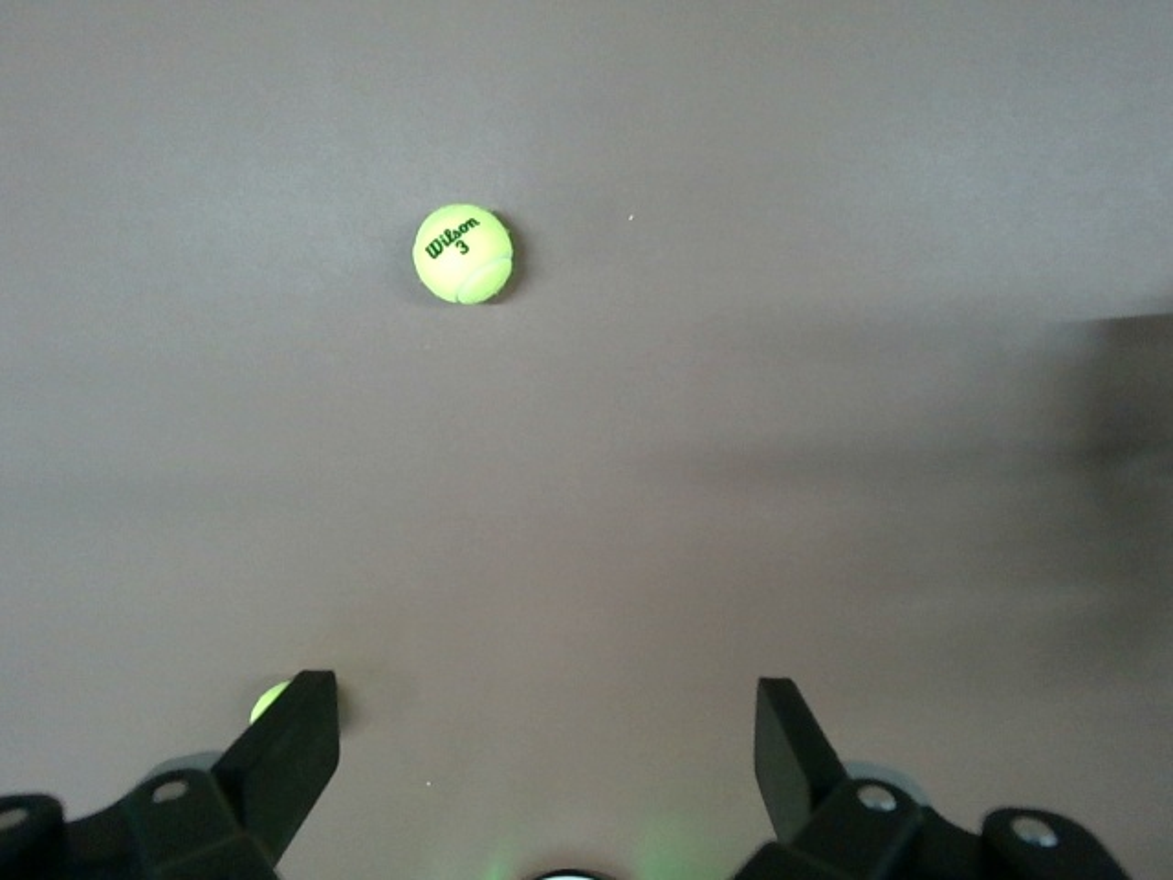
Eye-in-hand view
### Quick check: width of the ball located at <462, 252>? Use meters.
About 0.067 metres

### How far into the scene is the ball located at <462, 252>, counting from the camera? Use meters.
About 0.474 metres

